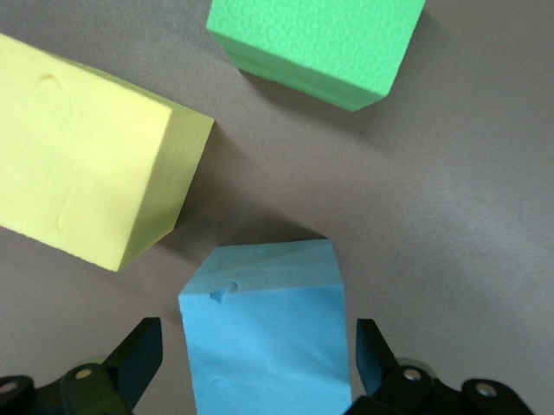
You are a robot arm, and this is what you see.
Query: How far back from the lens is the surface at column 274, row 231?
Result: 176 mm
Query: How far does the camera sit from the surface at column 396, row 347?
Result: 188 mm
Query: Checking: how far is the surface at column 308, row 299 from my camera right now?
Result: 117 mm
